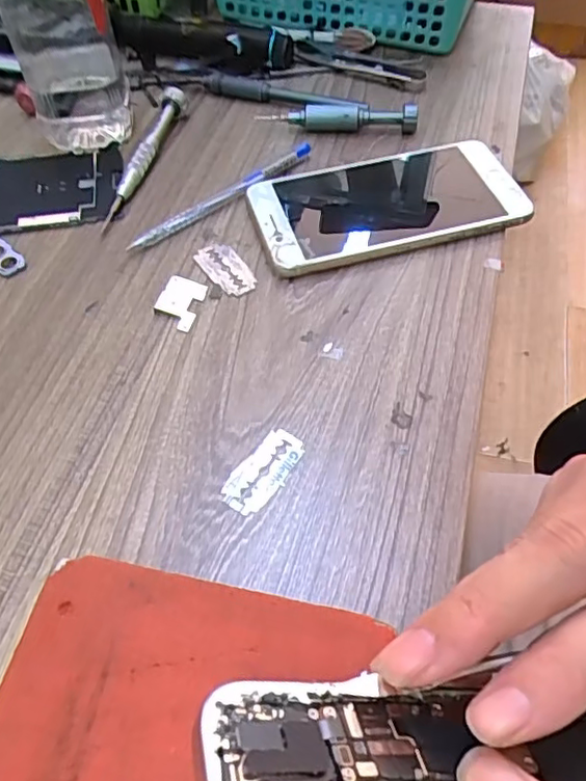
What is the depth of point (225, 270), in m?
0.34
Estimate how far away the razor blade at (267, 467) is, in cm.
27.1
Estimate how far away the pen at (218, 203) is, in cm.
37.3
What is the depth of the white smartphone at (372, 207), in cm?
36.6
